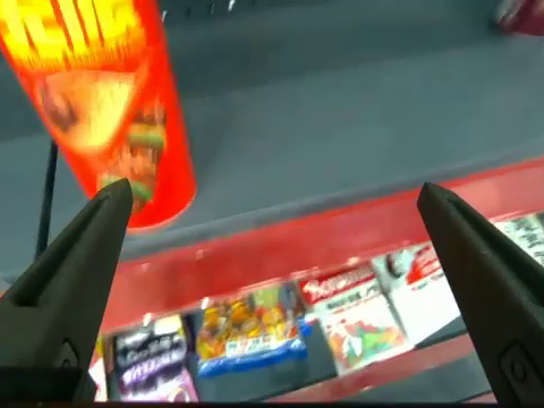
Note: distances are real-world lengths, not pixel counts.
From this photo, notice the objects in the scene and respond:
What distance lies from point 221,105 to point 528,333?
10.27 inches

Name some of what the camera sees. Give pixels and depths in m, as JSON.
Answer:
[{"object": "shelf", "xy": [365, 102], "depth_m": 0.298}, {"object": "red can", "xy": [102, 102], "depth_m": 0.155}]

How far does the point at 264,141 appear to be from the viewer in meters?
0.268

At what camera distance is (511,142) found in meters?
0.263

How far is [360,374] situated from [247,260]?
0.430 meters

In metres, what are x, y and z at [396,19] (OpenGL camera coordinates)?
(0.127, 0.190, -0.395)

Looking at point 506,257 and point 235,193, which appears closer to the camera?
point 506,257

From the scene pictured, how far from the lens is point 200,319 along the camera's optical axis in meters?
0.566

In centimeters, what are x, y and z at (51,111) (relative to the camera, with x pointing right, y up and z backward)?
(-9.6, 4.0, -15.6)

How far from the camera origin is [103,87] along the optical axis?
0.151m

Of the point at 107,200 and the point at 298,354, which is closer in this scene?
the point at 107,200

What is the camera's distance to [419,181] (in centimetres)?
24.3

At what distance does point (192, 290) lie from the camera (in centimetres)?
21.6

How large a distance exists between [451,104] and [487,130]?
36 mm

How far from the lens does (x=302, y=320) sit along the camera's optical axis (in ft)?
1.910

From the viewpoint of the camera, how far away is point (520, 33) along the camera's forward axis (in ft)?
1.178

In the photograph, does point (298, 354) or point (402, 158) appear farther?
point (298, 354)

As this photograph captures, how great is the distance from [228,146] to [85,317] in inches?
7.50
